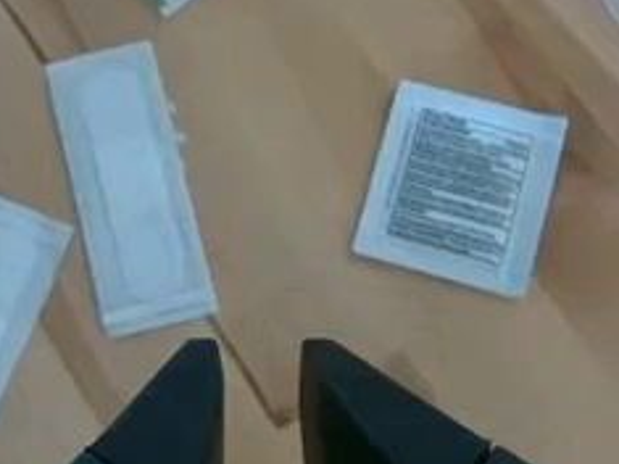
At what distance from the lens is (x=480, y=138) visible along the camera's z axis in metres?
0.266

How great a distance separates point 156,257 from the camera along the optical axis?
25.7cm

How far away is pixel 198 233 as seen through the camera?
25.9 cm

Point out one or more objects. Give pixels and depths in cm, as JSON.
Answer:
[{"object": "square packet", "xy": [459, 180], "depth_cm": 26.3}, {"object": "white strip", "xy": [127, 188], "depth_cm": 26.1}]

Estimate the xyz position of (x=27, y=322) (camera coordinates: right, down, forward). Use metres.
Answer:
(-0.086, 0.028, 0.252)

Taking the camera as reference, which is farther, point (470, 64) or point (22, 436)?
point (470, 64)

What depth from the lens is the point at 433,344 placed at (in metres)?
0.256

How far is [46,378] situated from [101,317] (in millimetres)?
25

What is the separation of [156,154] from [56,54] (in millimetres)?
48

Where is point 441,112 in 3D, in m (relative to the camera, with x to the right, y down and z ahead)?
(0.039, -0.036, 0.267)

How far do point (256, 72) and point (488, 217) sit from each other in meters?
0.083

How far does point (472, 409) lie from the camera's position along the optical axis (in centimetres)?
25.2

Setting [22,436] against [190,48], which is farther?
[190,48]

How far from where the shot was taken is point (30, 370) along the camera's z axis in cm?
25.0

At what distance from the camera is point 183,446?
0.075 meters

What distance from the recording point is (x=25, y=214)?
10.17 inches

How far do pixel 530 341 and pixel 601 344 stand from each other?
0.78 inches
